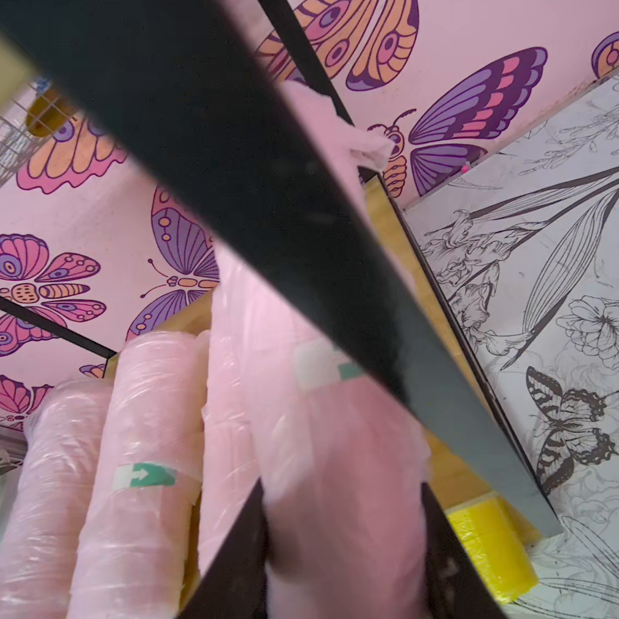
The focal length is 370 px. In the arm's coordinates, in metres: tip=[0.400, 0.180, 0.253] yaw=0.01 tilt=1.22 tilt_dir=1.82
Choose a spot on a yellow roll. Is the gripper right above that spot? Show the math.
Yellow roll: pixel (481, 521)
Where the gripper would land: (342, 497)
Offset right in the image ~ -0.013 m (measured parallel to the ground, though from here the point appears right of the landing spot)
Offset up in the image ~ 0.021 m (measured parallel to the ground, though from here the point appears below the landing spot)
Image right, in the arm's axes = (cos(yaw), sin(yaw)) = (cos(0.01), sin(0.01)) = (1.000, 0.010)
Image up, in the arm's axes = (-sin(yaw), cos(yaw)) = (-0.010, 1.000)
Move = offset right * image right + offset up * image up = -0.013 * (1.000, 0.010) + 0.021 * (-0.010, 1.000) = (-0.013, 0.021) m
New position = tip + move = (0.400, 0.180) + (-0.013, 0.021) = (0.387, 0.201) m
Distance to move = sqrt((-0.013)**2 + 0.021**2) = 0.025 m
Lined up (within 0.02 m)? 0.025 >= 0.02, so no
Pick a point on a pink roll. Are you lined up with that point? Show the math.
Pink roll: pixel (31, 574)
Where the gripper would land: (342, 497)
Offset right in the image ~ -0.197 m
Offset up in the image ~ -0.009 m
Image right, in the arm's axes = (cos(yaw), sin(yaw)) = (cos(0.01), sin(0.01)) = (1.000, 0.010)
Image up, in the arm's axes = (-sin(yaw), cos(yaw)) = (-0.010, 1.000)
Move = offset right * image right + offset up * image up = -0.197 * (1.000, 0.010) + (-0.009) * (-0.010, 1.000) = (-0.197, -0.011) m
New position = tip + move = (0.400, 0.180) + (-0.197, -0.011) = (0.203, 0.169) m
Distance to move = sqrt((-0.197)**2 + (-0.011)**2) = 0.197 m
Lined up (within 0.02 m)? 0.197 >= 0.02, so no
